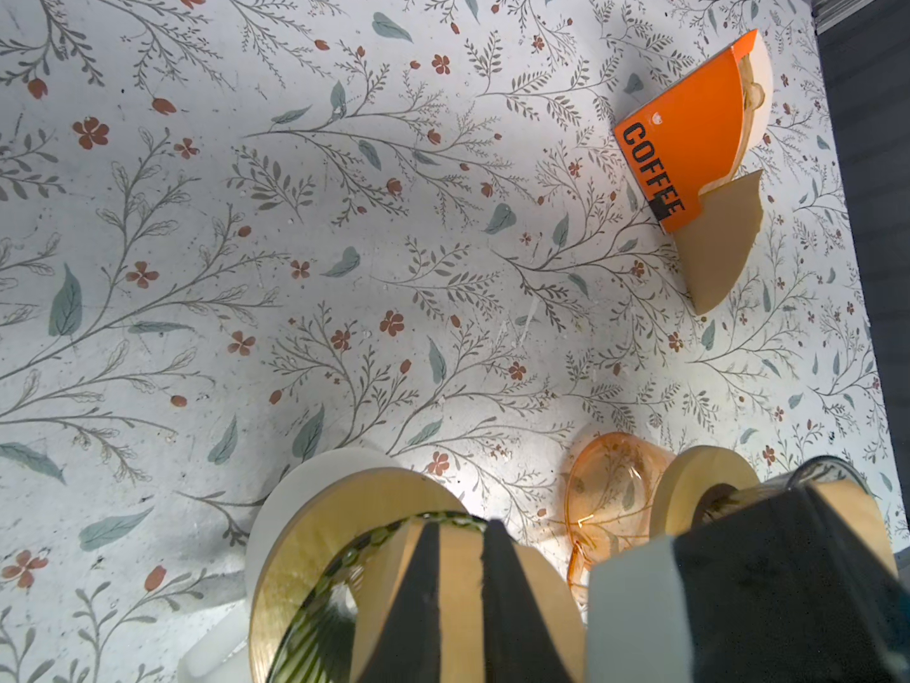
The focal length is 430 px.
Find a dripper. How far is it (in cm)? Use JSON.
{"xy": [287, 567], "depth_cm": 16.4}
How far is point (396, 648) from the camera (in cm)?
6.2
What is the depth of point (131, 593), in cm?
21.8
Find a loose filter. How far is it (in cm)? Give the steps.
Location: (722, 243)
Edge pixels: (696, 217), (748, 257)
Span in the image = sqrt((748 - 696)^2 + (257 - 217)^2) = 66 px
Physical span ≈ 5.6 cm
Depth = focal length * physical span / span in the image = 430 * 5.6 / 66 = 36.5 cm
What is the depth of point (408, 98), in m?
0.33
